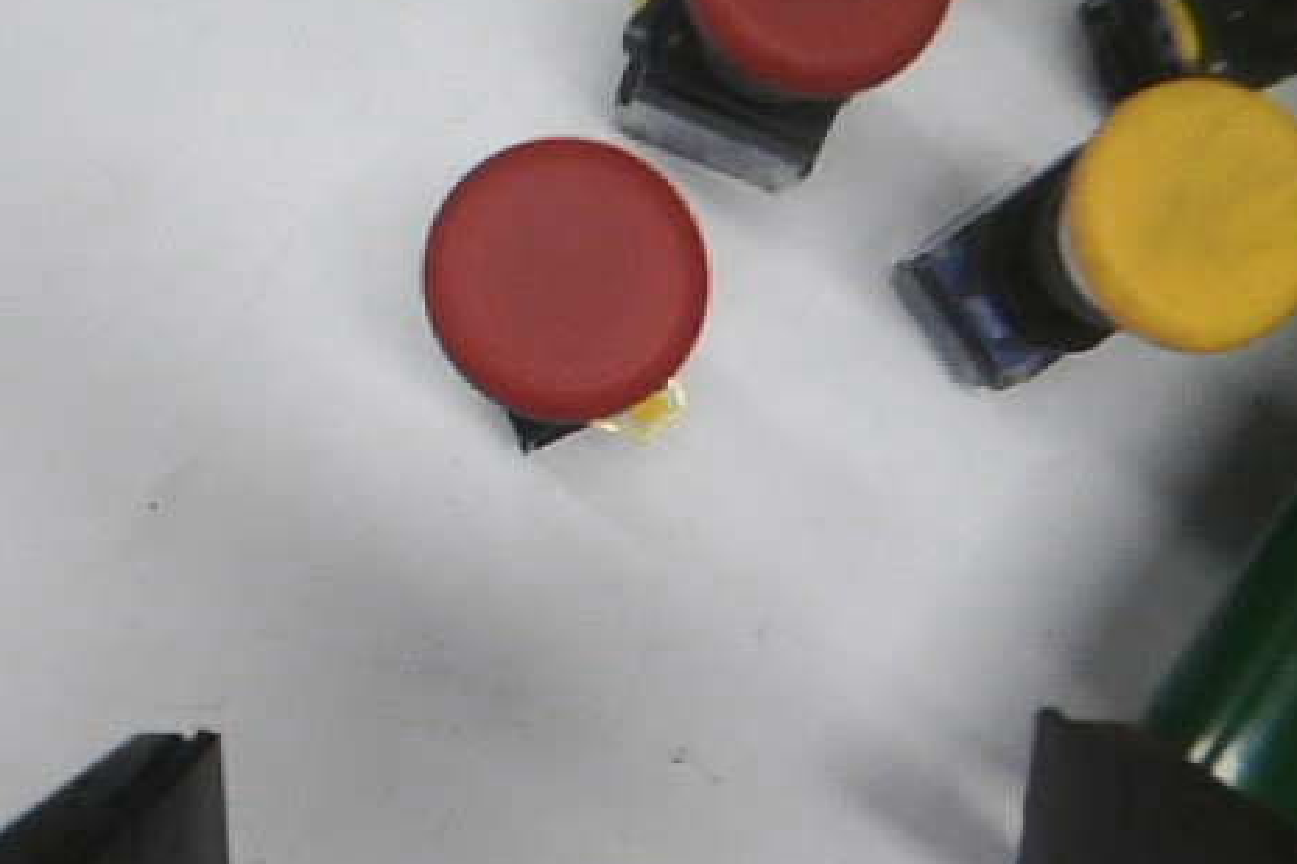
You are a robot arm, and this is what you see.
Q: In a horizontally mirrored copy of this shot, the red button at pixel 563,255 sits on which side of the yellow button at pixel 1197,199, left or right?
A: Right.
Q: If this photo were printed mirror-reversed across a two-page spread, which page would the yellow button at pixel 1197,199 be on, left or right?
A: Left.
